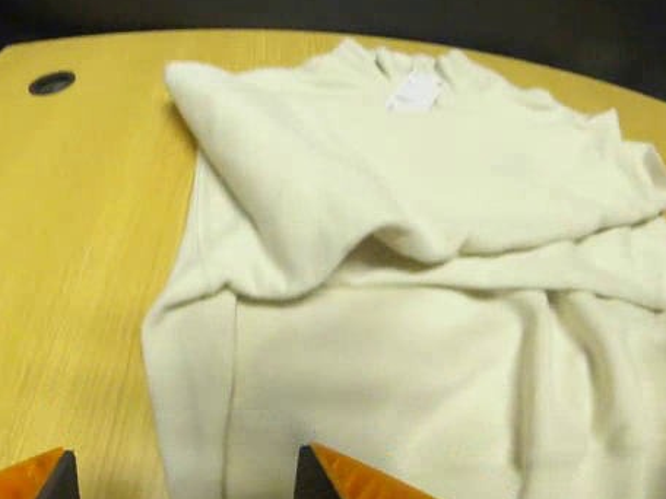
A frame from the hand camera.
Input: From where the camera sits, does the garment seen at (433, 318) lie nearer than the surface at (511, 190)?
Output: yes
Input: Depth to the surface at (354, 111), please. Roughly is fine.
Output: approximately 390 mm
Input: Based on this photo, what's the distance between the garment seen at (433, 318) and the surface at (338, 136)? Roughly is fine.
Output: approximately 180 mm
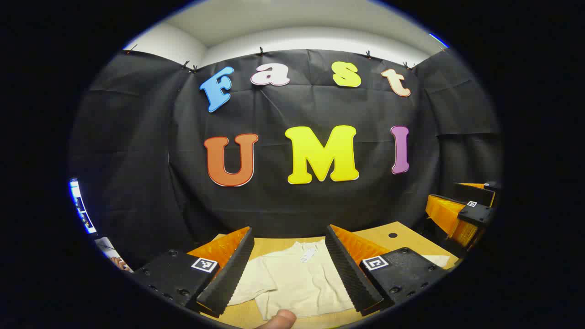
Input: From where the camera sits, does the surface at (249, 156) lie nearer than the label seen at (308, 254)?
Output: no
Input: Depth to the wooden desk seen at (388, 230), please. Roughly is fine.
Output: approximately 618 mm
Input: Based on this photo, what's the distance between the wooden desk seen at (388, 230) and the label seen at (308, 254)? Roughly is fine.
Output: approximately 480 mm
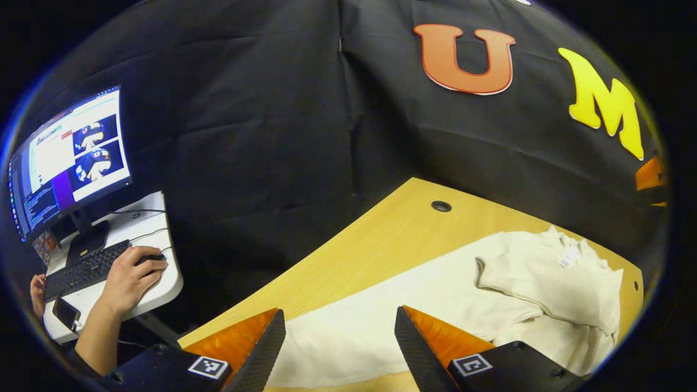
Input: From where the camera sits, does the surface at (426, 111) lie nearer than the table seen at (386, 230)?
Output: no
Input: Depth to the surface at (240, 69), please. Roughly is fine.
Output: approximately 537 mm
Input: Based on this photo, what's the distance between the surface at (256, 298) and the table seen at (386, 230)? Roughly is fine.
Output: approximately 273 mm
